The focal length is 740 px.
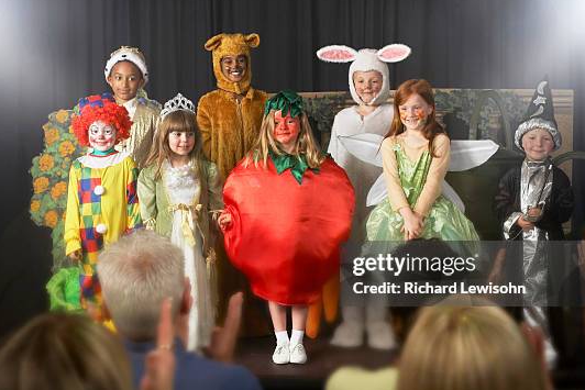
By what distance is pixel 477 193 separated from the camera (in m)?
3.43

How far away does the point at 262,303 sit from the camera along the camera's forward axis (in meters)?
3.41

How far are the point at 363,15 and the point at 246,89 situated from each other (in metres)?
0.64

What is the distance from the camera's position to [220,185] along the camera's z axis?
355 centimetres

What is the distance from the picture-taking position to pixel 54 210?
3.53 m

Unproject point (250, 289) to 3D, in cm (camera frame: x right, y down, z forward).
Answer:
(-20, 44, 346)

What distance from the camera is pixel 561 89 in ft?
11.1

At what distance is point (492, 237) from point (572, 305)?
48 centimetres

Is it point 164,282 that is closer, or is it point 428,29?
point 164,282

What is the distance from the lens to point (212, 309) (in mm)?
3485

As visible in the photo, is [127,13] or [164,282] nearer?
[164,282]

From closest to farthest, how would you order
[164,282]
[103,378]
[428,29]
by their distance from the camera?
[103,378] < [164,282] < [428,29]

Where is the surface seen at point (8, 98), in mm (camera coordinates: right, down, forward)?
(-1353, -461, 3496)

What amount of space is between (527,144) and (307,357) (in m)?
1.40

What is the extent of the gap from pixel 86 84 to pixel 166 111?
0.40 meters

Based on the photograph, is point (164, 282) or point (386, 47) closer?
point (164, 282)

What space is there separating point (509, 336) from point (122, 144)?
238 cm

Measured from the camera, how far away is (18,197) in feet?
11.5

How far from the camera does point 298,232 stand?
11.2ft

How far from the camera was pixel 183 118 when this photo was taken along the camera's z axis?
3507 mm

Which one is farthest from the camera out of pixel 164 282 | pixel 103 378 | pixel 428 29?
pixel 428 29

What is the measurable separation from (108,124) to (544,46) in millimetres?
2047

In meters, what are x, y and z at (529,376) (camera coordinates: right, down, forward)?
(0.54, 0.41, 1.68)
